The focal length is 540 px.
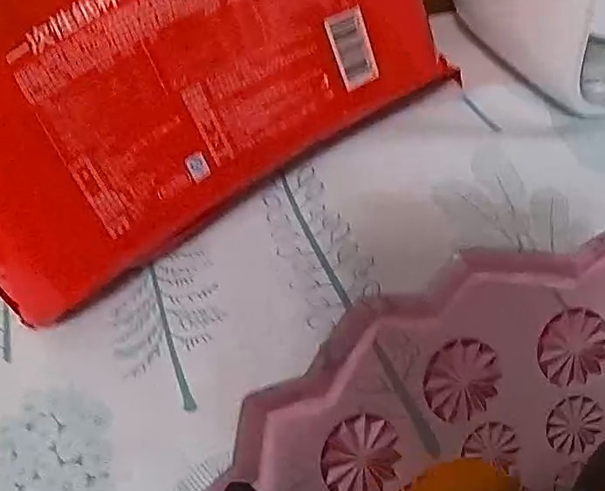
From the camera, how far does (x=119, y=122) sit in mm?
232

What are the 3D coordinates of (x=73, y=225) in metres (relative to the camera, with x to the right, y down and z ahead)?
(-0.109, -0.014, 0.239)

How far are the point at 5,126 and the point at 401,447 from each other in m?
0.21

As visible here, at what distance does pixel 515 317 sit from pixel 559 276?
0.068ft

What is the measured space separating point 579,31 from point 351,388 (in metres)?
0.23

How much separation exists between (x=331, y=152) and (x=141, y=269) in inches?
4.99

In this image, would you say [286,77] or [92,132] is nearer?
[92,132]

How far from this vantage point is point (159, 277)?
281 mm

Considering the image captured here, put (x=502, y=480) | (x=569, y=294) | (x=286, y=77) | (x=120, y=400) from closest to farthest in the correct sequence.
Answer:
(x=502, y=480) < (x=569, y=294) < (x=120, y=400) < (x=286, y=77)

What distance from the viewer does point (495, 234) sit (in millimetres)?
259

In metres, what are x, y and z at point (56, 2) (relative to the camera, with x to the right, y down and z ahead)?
(-0.109, -0.109, 0.199)

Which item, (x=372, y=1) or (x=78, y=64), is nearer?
(x=78, y=64)

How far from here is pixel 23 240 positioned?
231 mm

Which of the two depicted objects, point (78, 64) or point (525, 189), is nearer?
point (78, 64)

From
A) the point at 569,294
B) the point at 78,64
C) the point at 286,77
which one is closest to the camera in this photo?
the point at 569,294

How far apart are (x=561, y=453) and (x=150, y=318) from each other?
0.20 meters

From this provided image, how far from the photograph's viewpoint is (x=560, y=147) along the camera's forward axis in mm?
293

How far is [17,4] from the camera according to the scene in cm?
19.1

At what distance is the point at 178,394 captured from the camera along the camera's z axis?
234 millimetres

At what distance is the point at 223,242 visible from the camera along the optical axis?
0.29 meters

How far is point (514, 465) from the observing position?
6.66 inches

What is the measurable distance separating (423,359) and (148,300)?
0.16 meters

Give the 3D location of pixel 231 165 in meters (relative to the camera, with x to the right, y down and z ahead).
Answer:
(-0.036, -0.041, 0.266)
